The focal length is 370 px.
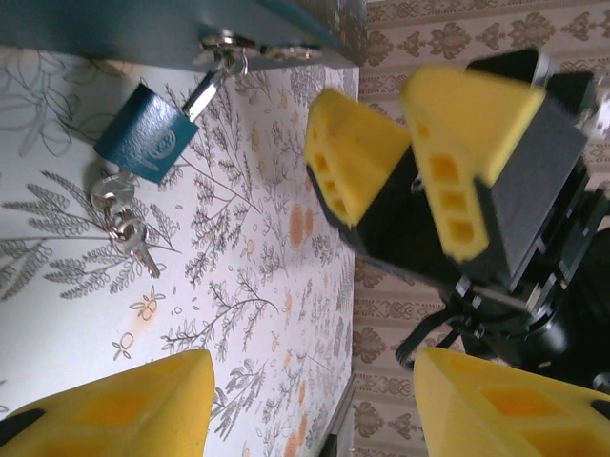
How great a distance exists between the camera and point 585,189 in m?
0.148

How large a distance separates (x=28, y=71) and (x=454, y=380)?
125 millimetres

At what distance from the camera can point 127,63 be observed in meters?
0.128

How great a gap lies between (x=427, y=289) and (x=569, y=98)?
20.70 inches

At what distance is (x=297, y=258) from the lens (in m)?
0.331

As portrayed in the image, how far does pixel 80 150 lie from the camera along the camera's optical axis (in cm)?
11.1

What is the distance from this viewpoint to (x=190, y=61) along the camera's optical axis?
13.6 centimetres

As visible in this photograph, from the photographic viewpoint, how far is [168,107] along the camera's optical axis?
11.2 cm

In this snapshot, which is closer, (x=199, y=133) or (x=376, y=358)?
(x=199, y=133)

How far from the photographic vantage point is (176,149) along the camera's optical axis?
0.122 m

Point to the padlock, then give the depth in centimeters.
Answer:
[145, 143], 11.1 centimeters

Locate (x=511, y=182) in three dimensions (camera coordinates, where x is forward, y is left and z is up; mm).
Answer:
(109, -60, 14)

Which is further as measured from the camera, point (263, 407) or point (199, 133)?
point (263, 407)

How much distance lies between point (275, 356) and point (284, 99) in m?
0.197

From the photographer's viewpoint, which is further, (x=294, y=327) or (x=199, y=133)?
(x=294, y=327)

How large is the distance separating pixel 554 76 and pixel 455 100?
104mm

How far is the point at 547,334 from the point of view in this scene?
0.640 ft

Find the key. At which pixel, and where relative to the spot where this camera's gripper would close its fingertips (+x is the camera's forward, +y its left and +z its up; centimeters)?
[132,234], offset (3.9, 6.5, 3.2)

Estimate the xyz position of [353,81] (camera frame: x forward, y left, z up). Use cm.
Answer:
(59.7, -7.2, 23.9)

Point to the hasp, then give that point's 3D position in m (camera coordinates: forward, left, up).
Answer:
(229, 43), at (0.104, 0.022, 0.052)
